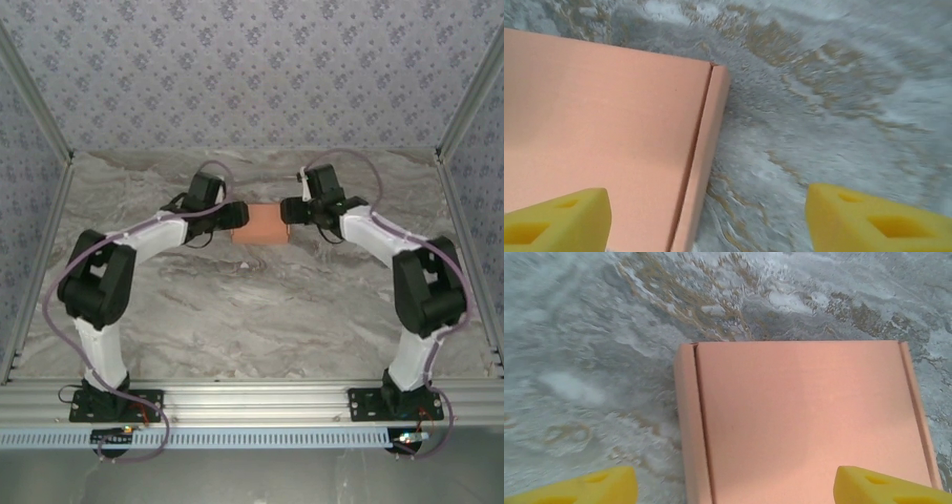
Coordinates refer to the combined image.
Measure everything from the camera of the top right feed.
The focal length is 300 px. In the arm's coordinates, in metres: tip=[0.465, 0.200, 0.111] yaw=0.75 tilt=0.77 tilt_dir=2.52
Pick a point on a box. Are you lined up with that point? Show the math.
Box: pixel (586, 139)
Going straight down, the gripper lands at: (736, 190)
Offset right in the picture ≈ -0.075 m
Offset up in the picture ≈ 0.028 m
Picture right, in the arm's axes = (cos(yaw), sin(yaw)) = (cos(0.75), sin(0.75)) = (0.732, 0.682)
Picture up, in the arm's axes = (-sin(yaw), cos(yaw)) = (-0.682, 0.732)
Move = offset right × picture right + offset up × picture up = -0.075 × (0.732, 0.682) + 0.028 × (-0.682, 0.732) = (-0.074, -0.031) m
Target = tip + move = (0.465, 0.200) + (-0.074, -0.031) = (0.391, 0.169) m
Distance to move = √((-0.074)² + (-0.031)²) = 0.080 m
Lined up (within 0.02 m)? 0.080 ≥ 0.02, so no
